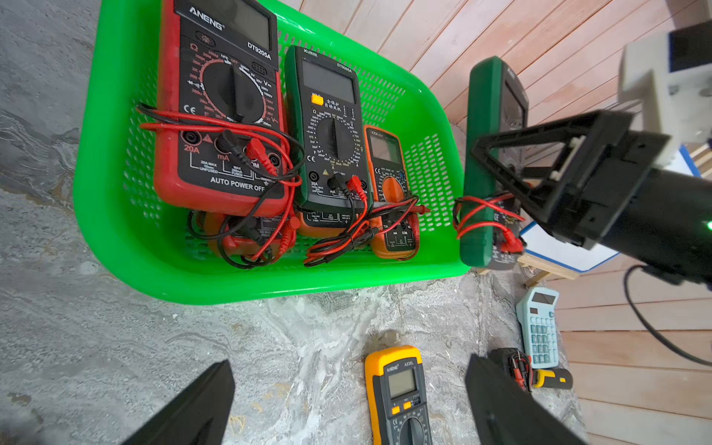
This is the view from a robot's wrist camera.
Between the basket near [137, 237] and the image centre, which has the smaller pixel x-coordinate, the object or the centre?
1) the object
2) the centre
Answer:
1)
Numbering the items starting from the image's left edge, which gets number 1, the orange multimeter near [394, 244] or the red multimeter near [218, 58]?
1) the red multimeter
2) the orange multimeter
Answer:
1)
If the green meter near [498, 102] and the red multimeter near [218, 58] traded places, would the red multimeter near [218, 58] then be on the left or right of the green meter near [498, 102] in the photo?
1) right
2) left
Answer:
1)
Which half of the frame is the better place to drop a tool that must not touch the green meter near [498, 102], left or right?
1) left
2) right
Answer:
1)
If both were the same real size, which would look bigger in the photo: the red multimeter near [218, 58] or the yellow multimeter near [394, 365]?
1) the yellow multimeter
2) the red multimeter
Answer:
2)
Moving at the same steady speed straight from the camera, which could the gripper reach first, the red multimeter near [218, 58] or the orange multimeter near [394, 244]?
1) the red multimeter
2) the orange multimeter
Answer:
1)
